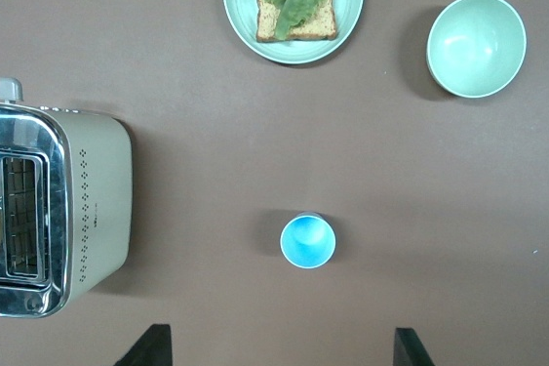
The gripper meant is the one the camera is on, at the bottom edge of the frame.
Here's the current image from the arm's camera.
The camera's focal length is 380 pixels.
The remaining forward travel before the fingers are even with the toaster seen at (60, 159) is 0.264 m.
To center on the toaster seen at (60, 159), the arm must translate left.
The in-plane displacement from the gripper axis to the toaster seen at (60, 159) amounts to 0.266 m left and 0.091 m up.
